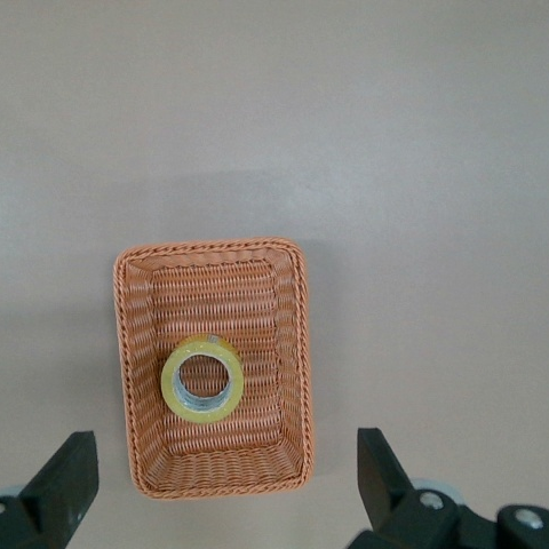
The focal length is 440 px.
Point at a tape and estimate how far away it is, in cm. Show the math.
Pixel: (197, 408)
Opposite edges: (202, 334), (202, 422)
Apparent span = 422 - 334 = 88 px
Physical span ~ 11.9 cm
Depth = focal length * physical span / apparent span = 440 * 11.9 / 88 = 59.5 cm
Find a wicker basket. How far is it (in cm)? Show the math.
Pixel: (239, 291)
Opposite edges: (207, 242), (225, 494)
Apparent span = sqrt((225 - 207)**2 + (494 - 242)**2) = 253 px
Physical span ~ 34.2 cm
Depth = focal length * physical span / apparent span = 440 * 34.2 / 253 = 59.5 cm
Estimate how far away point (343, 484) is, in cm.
65.4
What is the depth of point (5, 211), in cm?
60.8
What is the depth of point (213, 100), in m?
0.60
